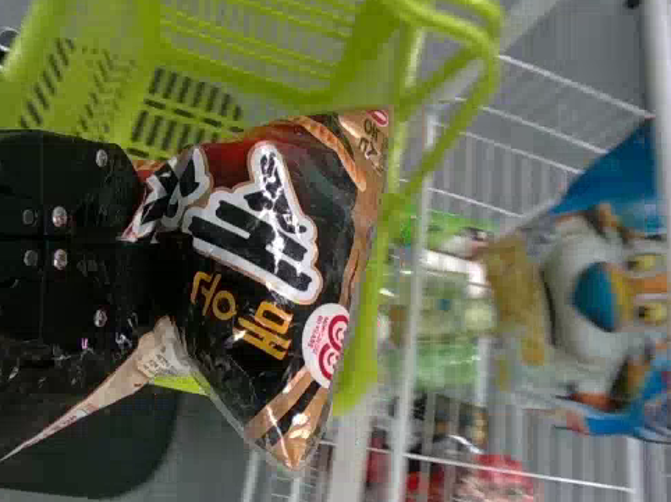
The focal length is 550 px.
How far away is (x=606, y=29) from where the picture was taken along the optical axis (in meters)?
1.80

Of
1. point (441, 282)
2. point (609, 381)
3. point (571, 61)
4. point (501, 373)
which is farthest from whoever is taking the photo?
point (571, 61)

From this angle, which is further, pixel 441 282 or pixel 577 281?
pixel 441 282

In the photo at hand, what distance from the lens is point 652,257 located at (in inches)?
15.97

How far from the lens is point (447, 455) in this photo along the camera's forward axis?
653mm

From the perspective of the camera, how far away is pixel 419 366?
72.9 centimetres

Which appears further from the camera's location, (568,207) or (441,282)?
(441,282)

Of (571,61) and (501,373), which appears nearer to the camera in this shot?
(501,373)

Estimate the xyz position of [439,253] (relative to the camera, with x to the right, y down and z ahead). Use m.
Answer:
(0.150, 0.004, 0.796)

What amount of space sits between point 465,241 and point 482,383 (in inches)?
7.99

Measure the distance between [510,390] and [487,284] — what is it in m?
0.10

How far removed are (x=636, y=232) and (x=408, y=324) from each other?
200 mm

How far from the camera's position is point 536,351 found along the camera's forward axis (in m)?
0.47

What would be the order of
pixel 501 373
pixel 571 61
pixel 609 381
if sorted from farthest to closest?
pixel 571 61
pixel 501 373
pixel 609 381

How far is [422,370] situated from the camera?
0.73 m

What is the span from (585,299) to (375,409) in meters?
0.38

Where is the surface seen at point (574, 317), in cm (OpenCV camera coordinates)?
(19.2, 5.4, 43.9)

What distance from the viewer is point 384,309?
0.76 meters

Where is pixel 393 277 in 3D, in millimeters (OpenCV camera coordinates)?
(79, 36, 757)

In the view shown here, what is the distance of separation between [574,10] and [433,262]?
144.7cm

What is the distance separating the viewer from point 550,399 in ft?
1.51

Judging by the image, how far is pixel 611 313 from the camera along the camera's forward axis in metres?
0.42

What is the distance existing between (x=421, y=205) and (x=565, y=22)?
1.56 metres
